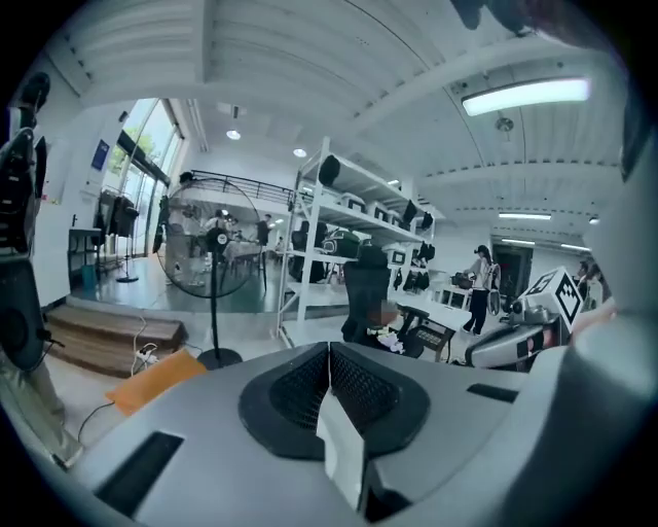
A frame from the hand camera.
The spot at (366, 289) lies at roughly 4.2 ft from the camera.
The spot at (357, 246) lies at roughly 4.8 ft from the camera.
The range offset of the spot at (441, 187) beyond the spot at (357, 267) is 4.6 ft.
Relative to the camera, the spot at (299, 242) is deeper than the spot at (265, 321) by 1.1 ft.
